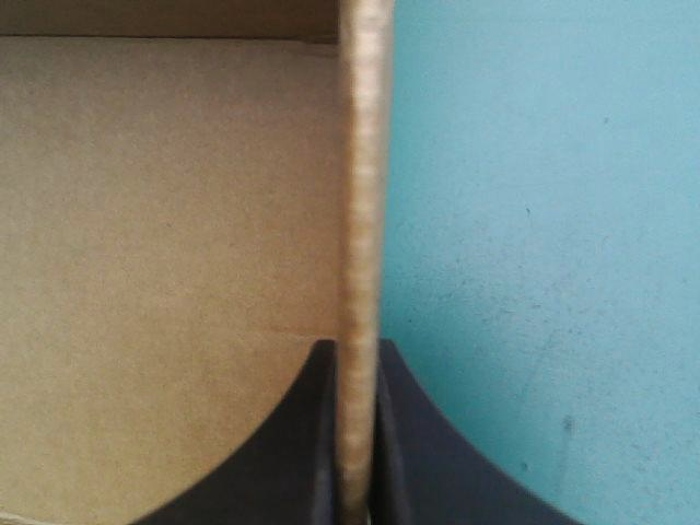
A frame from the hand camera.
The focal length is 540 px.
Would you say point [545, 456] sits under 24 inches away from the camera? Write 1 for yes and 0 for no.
1

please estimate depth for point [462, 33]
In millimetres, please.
447 millimetres

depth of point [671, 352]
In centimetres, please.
34.3 centimetres

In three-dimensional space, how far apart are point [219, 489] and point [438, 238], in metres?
0.348 metres

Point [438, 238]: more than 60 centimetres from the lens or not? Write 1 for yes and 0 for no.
0

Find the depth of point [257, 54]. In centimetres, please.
17.7 centimetres

